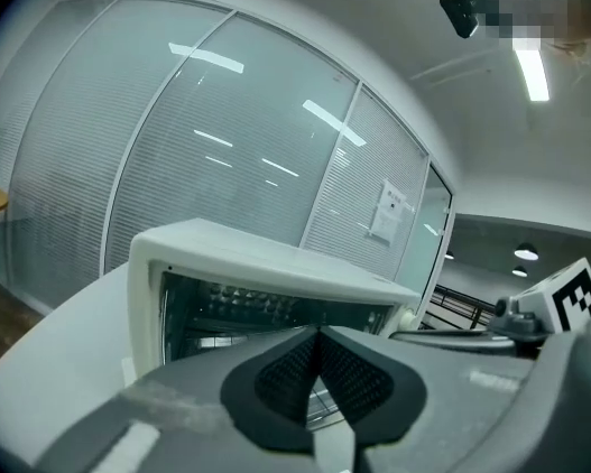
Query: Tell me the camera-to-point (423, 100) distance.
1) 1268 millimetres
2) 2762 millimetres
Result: 1
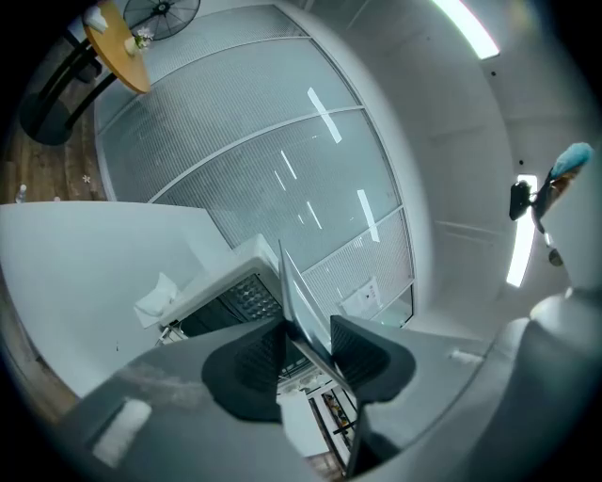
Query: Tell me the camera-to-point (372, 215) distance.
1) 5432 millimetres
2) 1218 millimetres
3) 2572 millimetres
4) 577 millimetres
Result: 2
